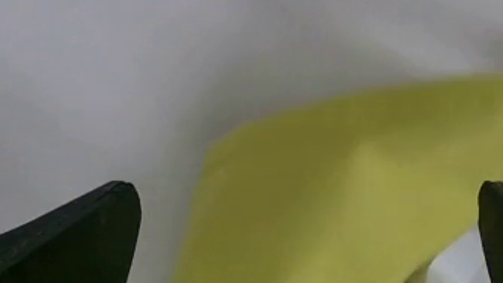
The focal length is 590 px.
Report the distance the yellow cloth at (341,255) lies ahead of the fingertips along the gripper's heading. (Unit: cm) Leave out the unit.
3.0

In this wrist-cam shot, is the yellow cloth at (341,255) right of the fingers?
yep

